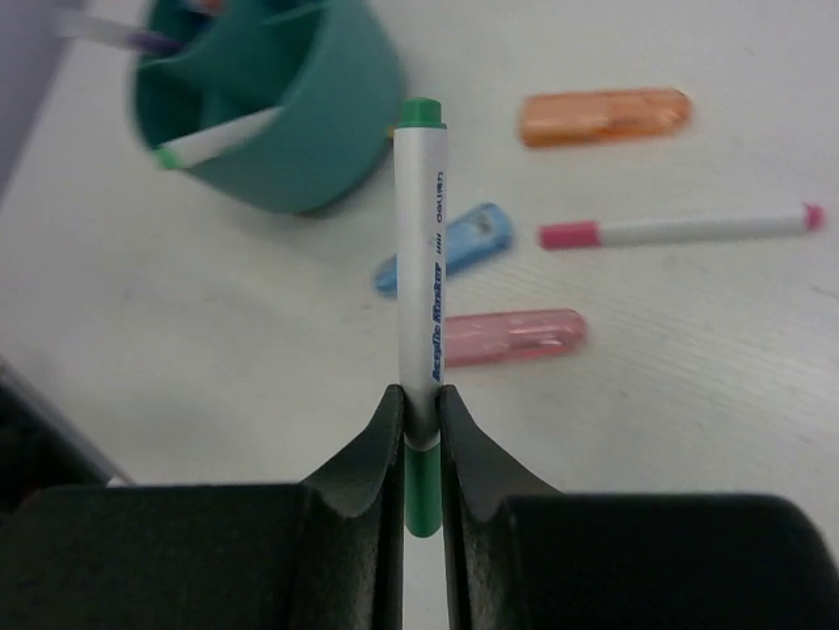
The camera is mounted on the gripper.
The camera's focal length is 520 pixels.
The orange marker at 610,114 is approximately 1 inch in width.
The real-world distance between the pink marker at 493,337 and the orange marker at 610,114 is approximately 5 inches.
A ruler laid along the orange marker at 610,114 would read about 3 inches.
